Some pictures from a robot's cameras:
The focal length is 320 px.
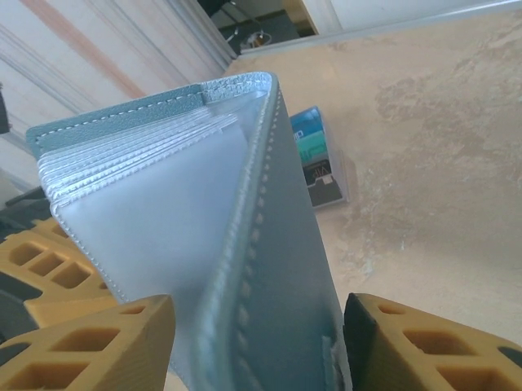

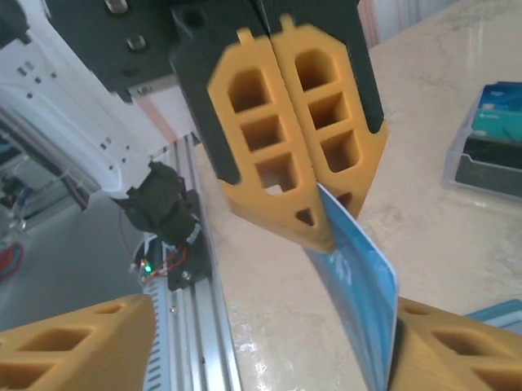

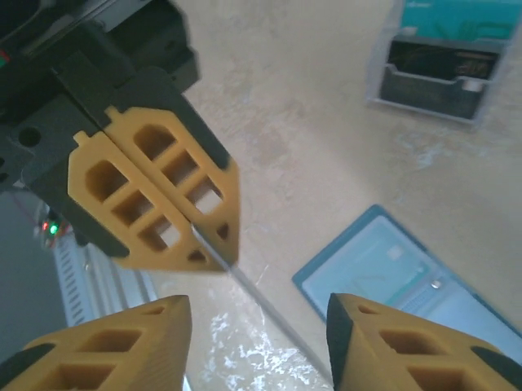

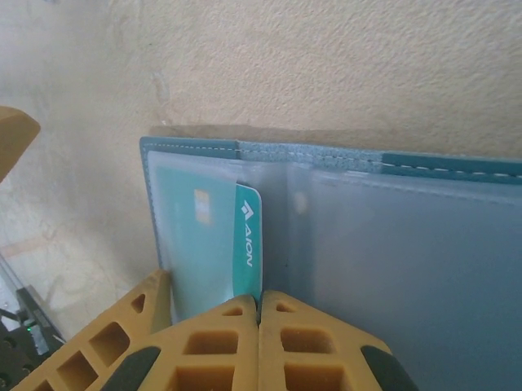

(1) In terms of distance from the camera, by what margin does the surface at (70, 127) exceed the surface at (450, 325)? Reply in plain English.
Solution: The additional distance from the camera to the surface at (70, 127), beyond the surface at (450, 325), is 5.1 in.
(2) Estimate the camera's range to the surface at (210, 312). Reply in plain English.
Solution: In camera coordinates, the surface at (210, 312) has a depth of 3.1 in.
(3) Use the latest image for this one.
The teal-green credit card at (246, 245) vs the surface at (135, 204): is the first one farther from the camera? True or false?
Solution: False.
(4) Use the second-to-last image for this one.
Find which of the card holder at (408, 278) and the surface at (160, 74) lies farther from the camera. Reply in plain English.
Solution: Between the card holder at (408, 278) and the surface at (160, 74), the one lying at greater depth is the card holder at (408, 278).
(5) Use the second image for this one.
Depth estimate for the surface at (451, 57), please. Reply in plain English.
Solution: The estimated depth of the surface at (451, 57) from the camera is 22.1 in.
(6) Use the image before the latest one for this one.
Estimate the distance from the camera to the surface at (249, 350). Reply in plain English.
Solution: The depth at the surface at (249, 350) is 11.5 in.
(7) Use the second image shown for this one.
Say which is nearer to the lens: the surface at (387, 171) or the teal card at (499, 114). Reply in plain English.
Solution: Of the surface at (387, 171) and the teal card at (499, 114), the shallower in depth is the teal card at (499, 114).
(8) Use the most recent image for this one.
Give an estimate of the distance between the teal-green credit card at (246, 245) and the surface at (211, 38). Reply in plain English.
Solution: Between the teal-green credit card at (246, 245) and the surface at (211, 38), the distance is 2.5 in.
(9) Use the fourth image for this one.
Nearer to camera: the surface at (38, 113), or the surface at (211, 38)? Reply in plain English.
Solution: Comparing how far the surface at (38, 113) and the surface at (211, 38) are from the camera, the nearer is the surface at (211, 38).
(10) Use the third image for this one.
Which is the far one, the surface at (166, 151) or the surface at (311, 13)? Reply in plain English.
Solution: For the surface at (166, 151) versus the surface at (311, 13), the deeper object is the surface at (311, 13).
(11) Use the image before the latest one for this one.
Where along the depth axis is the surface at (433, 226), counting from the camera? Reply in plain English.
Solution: The distance from the camera to the surface at (433, 226) is 10.5 in.
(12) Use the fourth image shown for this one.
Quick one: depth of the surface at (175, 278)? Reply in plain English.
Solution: From the lens, the surface at (175, 278) is about 5.0 in away.
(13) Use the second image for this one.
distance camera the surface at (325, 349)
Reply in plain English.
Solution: From the lens, the surface at (325, 349) is about 13.4 in away.
